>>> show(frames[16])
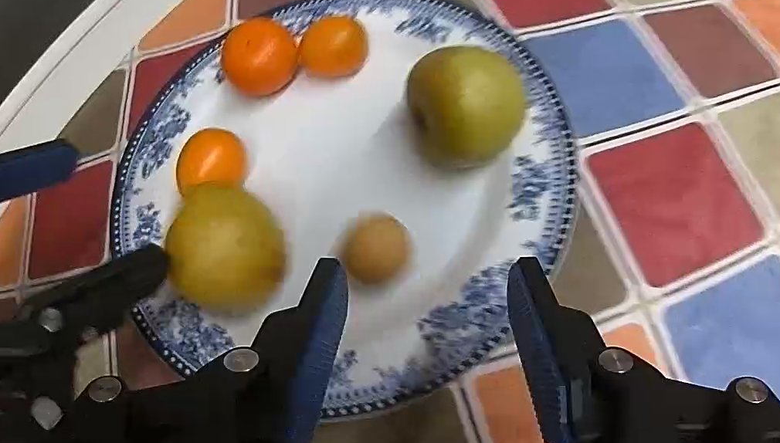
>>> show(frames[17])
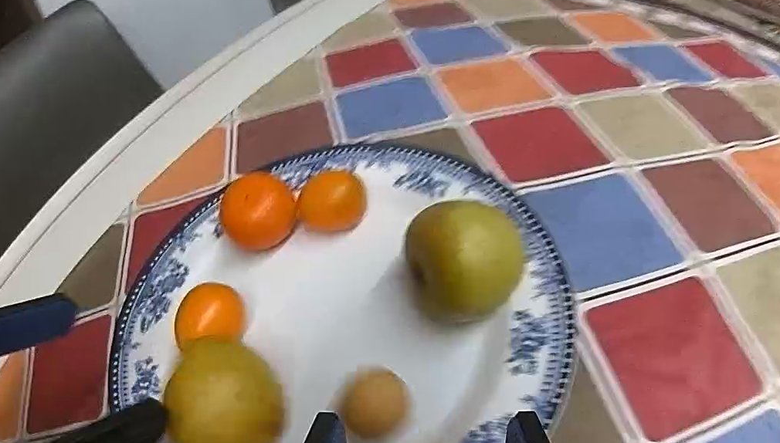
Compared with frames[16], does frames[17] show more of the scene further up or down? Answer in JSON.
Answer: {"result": "up"}
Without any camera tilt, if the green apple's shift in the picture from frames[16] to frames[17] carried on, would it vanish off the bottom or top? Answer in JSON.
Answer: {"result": "bottom"}
